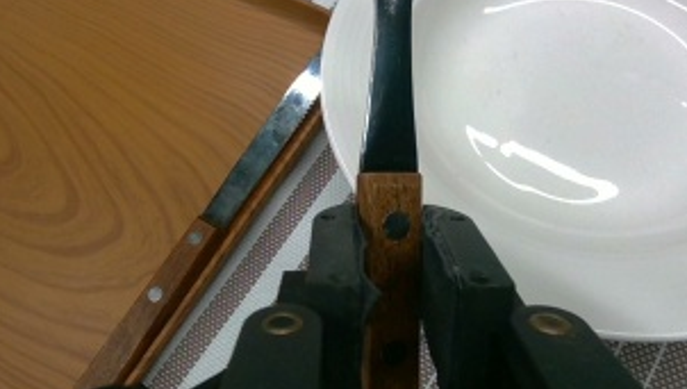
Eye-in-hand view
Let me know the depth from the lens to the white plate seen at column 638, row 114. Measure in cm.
about 20.5 centimeters
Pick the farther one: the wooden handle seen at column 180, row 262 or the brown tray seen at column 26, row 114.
the brown tray
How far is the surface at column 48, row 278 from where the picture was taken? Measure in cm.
about 21.8 centimeters
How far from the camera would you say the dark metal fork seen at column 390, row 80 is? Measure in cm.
about 9.3 centimeters
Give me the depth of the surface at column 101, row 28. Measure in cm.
about 27.2 centimeters
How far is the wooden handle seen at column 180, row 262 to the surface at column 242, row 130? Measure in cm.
about 6.8 centimeters
